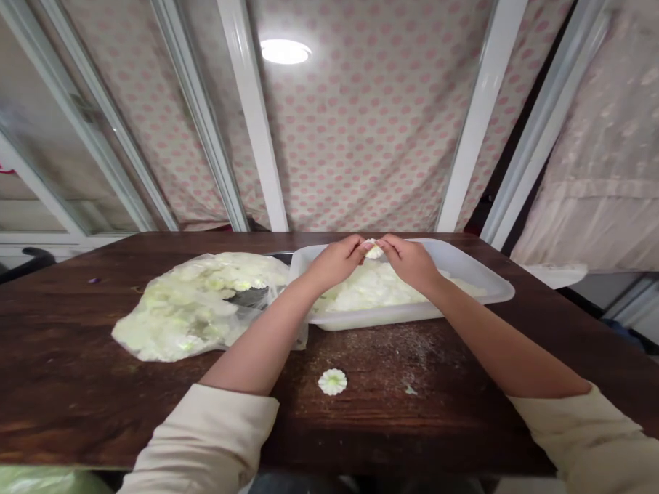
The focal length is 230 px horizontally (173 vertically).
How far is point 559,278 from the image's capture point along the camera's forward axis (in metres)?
0.594

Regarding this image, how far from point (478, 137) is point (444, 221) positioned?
342mm

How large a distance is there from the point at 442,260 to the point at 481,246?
12.08 inches

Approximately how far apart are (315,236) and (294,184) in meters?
0.287

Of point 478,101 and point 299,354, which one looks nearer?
point 299,354

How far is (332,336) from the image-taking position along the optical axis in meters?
0.365

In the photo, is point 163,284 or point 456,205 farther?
point 456,205

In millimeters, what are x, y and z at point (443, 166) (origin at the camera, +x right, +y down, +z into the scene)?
(370, -349, 702)

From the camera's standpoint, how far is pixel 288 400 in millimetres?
279

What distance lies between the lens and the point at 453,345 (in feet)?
1.090

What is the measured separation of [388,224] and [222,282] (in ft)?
2.029

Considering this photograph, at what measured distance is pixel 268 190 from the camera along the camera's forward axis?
747mm

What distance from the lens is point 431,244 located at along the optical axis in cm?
51.2

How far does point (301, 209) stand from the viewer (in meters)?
0.853

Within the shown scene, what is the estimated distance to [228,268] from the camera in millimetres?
518

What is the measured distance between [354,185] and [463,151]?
13.89 inches

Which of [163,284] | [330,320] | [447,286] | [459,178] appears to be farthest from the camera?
[459,178]

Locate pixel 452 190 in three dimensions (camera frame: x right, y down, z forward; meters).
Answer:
(0.409, -0.249, 0.715)

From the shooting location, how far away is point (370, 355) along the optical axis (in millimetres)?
326

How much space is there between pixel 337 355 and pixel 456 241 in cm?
67.1

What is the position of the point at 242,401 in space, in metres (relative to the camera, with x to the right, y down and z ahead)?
(-0.078, 0.186, 0.218)

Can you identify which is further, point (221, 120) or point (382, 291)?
point (221, 120)

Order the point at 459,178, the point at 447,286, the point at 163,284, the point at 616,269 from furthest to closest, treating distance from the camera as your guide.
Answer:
1. the point at 616,269
2. the point at 459,178
3. the point at 163,284
4. the point at 447,286
